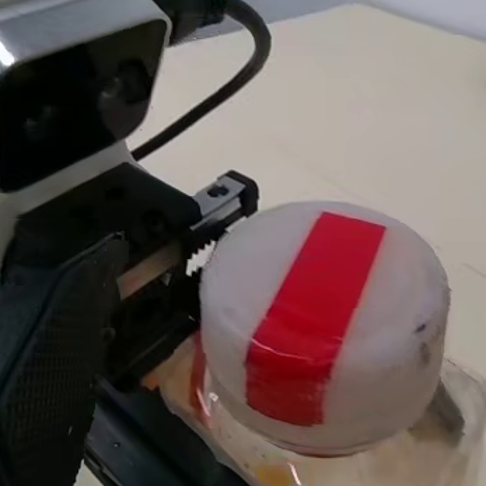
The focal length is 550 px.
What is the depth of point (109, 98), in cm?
12.1
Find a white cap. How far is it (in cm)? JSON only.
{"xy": [327, 294], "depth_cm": 9.3}
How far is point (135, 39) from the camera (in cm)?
11.1
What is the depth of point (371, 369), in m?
0.086
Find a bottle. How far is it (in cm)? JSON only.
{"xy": [317, 384], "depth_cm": 8.5}
